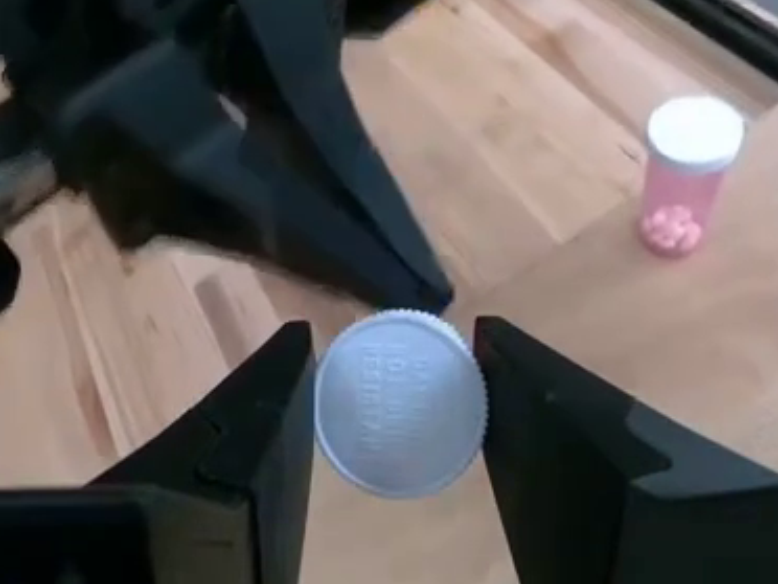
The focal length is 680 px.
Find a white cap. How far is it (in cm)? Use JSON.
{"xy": [398, 407], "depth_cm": 9.4}
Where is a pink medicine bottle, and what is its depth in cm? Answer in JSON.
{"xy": [695, 124], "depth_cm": 20.5}
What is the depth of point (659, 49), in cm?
48.5
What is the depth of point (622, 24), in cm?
50.6
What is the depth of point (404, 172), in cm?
48.7
